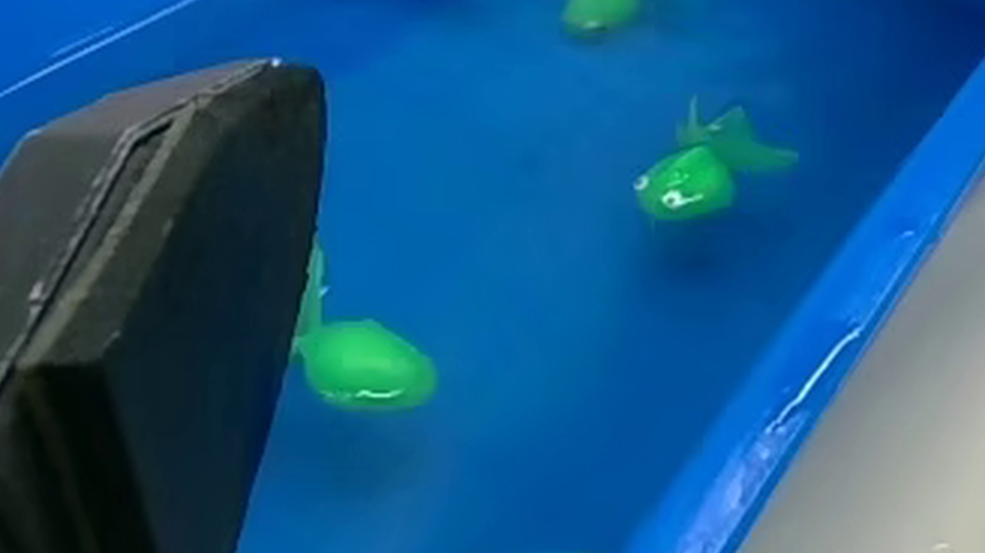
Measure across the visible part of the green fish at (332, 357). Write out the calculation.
True size: about 1.4 cm
Edges: (309, 380), (370, 322)
Size in pixels = sqrt((370 - 309)^2 + (380 - 322)^2) = 84 px
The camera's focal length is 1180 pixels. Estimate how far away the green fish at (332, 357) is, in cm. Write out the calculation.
Distance from the camera = focal length * true size / size in pixels = 1180 * 1.4 / 84 = 19.7 cm
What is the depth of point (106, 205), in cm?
6.5
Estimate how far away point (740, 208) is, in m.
0.254
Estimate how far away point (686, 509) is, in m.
0.132
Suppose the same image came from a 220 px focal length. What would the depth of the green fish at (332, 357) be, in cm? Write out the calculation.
Distance from the camera = focal length * true size / size in pixels = 220 * 1.4 / 84 = 3.7 cm
